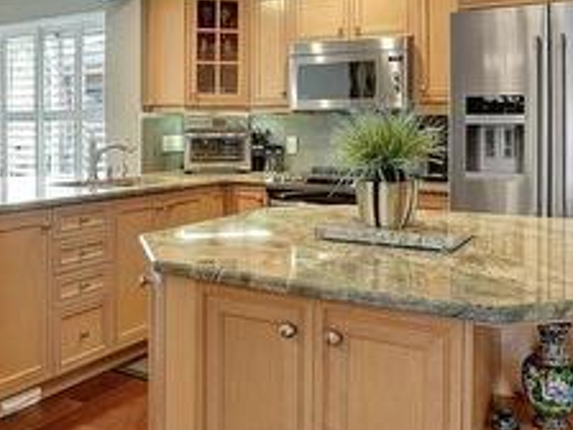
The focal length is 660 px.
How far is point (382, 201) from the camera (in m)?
1.949
